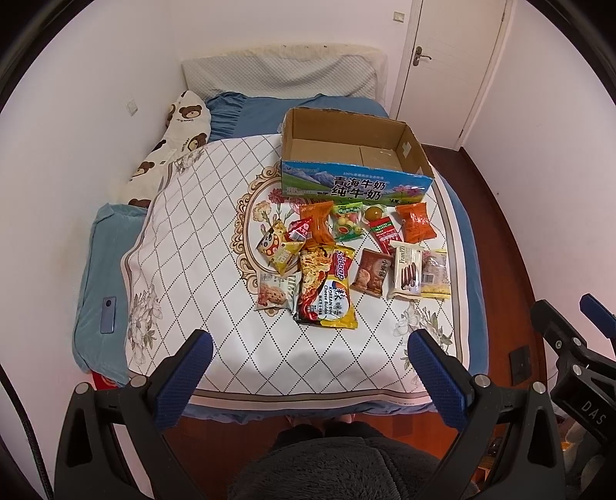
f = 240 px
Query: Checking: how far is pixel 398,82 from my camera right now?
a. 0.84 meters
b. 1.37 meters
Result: b
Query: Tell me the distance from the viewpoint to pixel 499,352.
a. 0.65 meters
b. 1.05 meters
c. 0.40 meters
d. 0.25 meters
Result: b
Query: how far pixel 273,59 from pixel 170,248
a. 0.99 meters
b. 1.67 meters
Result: b
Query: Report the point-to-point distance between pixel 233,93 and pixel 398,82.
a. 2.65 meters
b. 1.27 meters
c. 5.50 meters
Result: b
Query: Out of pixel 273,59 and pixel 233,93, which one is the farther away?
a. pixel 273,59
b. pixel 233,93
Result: b
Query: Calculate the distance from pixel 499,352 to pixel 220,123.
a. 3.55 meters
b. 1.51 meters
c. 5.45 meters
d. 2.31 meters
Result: d
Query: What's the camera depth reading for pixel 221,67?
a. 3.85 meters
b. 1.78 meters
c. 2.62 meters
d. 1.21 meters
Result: d
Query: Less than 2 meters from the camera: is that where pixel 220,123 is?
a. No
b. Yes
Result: b
